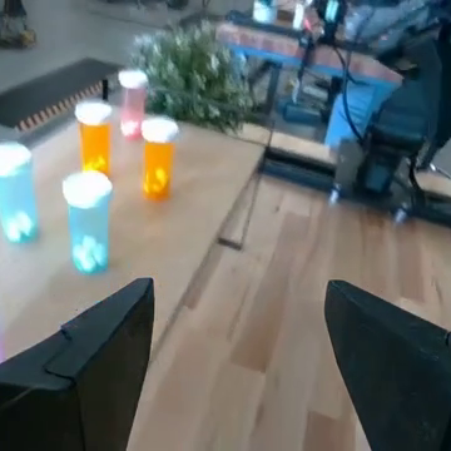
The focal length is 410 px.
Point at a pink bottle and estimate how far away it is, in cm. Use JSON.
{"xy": [134, 82], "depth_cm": 39.2}
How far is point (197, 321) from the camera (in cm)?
43.4
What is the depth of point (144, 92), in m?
0.400
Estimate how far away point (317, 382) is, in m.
0.396
